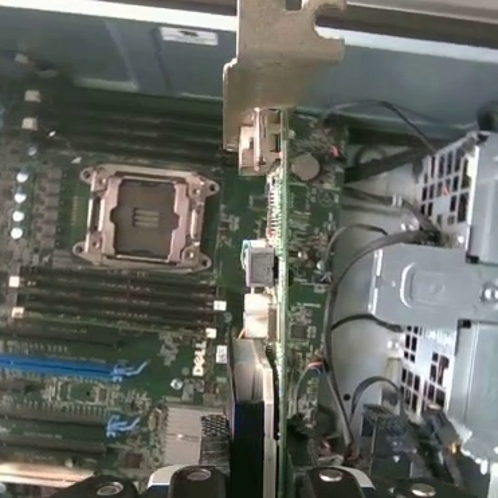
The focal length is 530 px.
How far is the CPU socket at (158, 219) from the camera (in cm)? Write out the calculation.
True size: about 8.3 cm
Edge pixels: (89, 213), (201, 224)
Size in pixels = sqrt((201 - 89)^2 + (224 - 213)^2) = 113 px
Depth = focal length * true size / size in pixels = 530 * 8.3 / 113 = 38.9 cm
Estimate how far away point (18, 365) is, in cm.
38.6
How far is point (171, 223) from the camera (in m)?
0.391
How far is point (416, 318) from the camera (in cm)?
32.0
